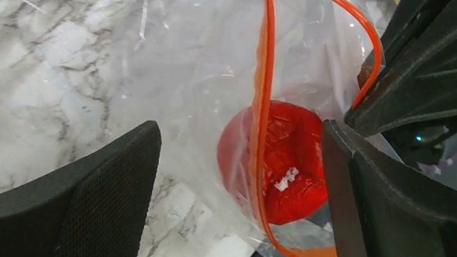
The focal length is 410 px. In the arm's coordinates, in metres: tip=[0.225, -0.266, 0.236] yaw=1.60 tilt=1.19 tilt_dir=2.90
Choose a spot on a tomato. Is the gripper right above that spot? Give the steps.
Tomato: at (290, 157)
Where the gripper would land: (96, 152)
Offset right in the picture ≈ 0.035 m
Offset up in the picture ≈ -0.009 m
Picture right, in the arm's axes = (cos(yaw), sin(yaw)) = (cos(1.60), sin(1.60)) = (-0.029, 1.000)
Picture up, in the arm's axes = (-sin(yaw), cos(yaw)) = (-1.000, -0.029)
Move = offset right · picture right + offset up · picture up = 0.035 · (-0.029, 1.000) + (-0.009) · (-1.000, -0.029) = (0.008, 0.035) m
Target = tip + move = (0.225, -0.266) + (0.008, 0.035) = (0.233, -0.231) m
Length of the move = √(0.008² + 0.035²) = 0.036 m
Lined up (within 0.02 m)? 0.036 ≥ 0.02, so no
